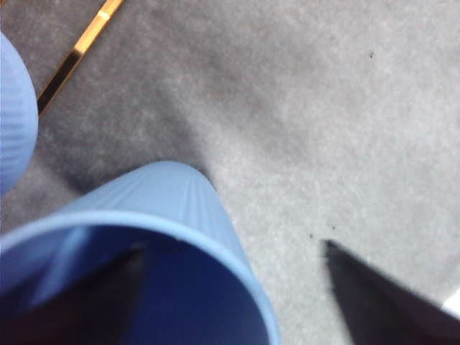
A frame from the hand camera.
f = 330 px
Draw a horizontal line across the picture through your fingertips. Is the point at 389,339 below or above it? Below
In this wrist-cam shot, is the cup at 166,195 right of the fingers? No
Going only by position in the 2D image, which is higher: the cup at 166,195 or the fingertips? The cup at 166,195
